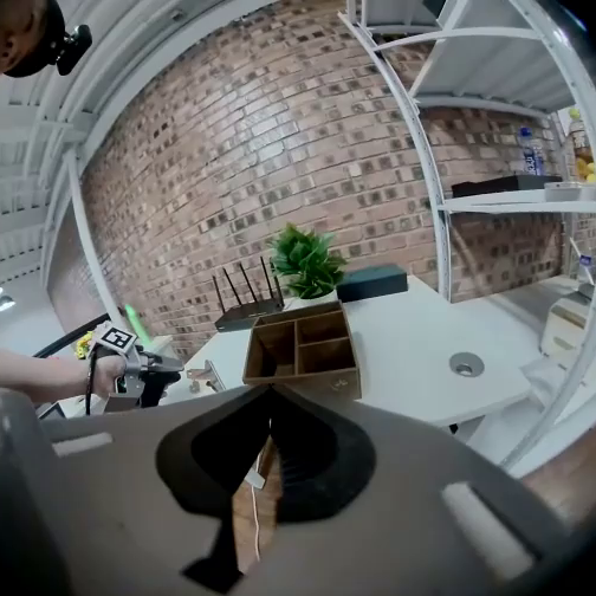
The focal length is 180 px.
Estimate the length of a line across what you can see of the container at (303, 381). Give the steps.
Actual span ≈ 20.0 cm
Edges: (249, 337), (354, 351)
Span in pixels = √((354 - 249)² + (351 - 337)²) = 106 px
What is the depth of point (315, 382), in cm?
25.8
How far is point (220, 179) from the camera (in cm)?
69.3
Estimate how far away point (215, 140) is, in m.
0.626
